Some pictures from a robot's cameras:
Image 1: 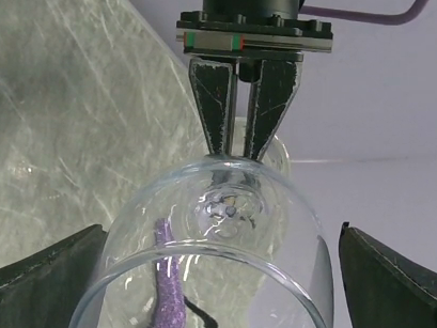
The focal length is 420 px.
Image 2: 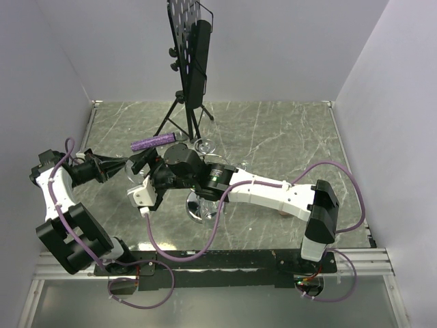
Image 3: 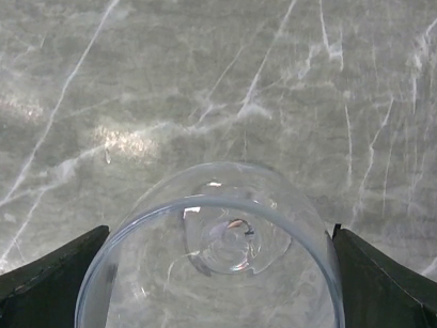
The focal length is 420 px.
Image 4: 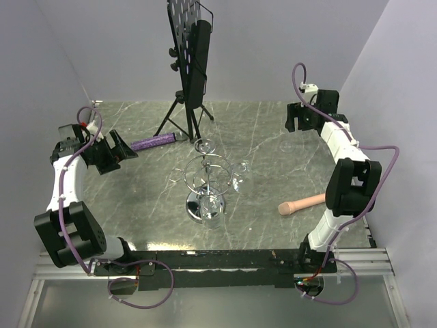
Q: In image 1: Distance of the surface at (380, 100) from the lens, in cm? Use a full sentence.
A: The depth of the surface at (380, 100) is 62.7 cm.
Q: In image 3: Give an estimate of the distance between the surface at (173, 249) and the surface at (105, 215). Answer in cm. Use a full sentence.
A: A string stretched from the surface at (173, 249) to the surface at (105, 215) would measure 5.8 cm.
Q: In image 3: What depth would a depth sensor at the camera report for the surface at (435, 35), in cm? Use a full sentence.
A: The estimated depth of the surface at (435, 35) from the camera is 29.0 cm.
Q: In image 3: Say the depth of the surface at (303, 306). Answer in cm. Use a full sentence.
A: The surface at (303, 306) lies at roughly 27.7 cm from the camera.
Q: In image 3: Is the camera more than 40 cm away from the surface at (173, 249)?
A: No.
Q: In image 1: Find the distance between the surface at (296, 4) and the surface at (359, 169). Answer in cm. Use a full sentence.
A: The surface at (296, 4) and the surface at (359, 169) are 58.9 cm apart.
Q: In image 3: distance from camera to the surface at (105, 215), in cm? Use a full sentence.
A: The range from the camera to the surface at (105, 215) is 30.3 cm.
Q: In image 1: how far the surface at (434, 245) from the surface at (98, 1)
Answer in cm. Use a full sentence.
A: The actual distance between the surface at (434, 245) and the surface at (98, 1) is close to 59.0 cm.
